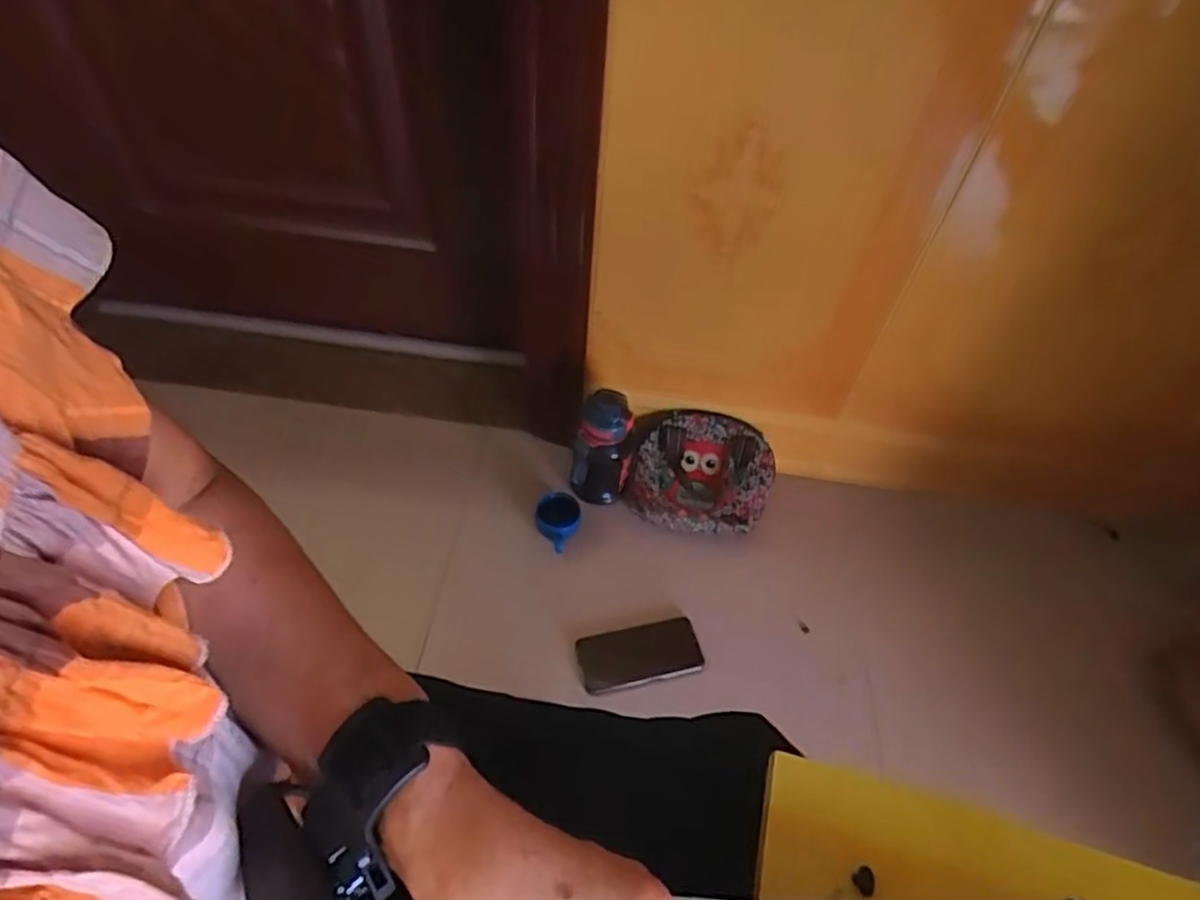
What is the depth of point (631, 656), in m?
0.899
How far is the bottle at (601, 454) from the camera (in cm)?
98.1
